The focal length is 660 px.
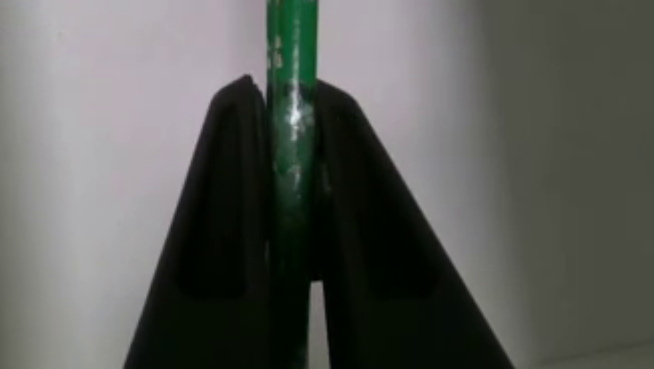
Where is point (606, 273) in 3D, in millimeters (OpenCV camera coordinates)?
(103, 32, 264)

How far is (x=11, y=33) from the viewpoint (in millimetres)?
210

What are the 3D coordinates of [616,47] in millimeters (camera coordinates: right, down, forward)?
(111, -54, 265)

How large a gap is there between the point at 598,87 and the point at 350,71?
9.8 cm

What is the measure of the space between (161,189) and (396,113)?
0.293 ft

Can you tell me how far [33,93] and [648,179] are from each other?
0.231 meters

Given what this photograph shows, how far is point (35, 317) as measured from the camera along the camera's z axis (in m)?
0.214

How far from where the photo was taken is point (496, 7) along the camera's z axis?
0.832 feet

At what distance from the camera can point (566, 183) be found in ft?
0.854

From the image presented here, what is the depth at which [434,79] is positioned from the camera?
0.248m

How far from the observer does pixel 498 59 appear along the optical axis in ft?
0.833

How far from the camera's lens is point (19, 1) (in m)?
0.211

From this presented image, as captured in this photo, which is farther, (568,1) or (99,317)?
(568,1)

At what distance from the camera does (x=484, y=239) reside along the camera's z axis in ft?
0.827

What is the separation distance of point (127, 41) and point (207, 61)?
0.029 m

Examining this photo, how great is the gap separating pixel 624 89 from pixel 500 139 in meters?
0.055

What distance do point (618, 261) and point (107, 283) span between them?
0.618ft

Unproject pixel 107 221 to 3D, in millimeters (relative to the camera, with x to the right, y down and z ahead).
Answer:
(-76, 13, 219)

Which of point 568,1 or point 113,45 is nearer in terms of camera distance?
point 113,45

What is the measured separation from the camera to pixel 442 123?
24.8 centimetres
